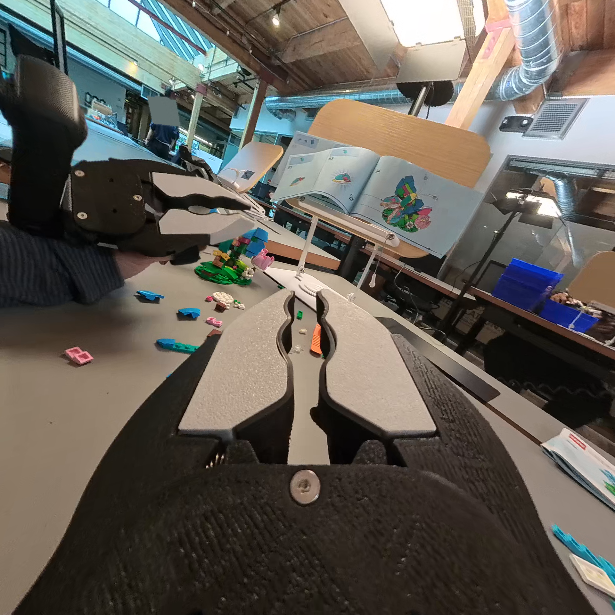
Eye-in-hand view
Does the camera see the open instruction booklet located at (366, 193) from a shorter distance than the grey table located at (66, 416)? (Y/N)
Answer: N
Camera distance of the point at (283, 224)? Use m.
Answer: 3.232 meters
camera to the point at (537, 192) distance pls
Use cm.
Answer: 130.0 centimeters
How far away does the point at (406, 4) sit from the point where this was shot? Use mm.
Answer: 571 millimeters
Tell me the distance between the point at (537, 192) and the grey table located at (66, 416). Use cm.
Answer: 185.0 centimeters
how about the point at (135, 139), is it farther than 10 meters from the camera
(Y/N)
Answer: N
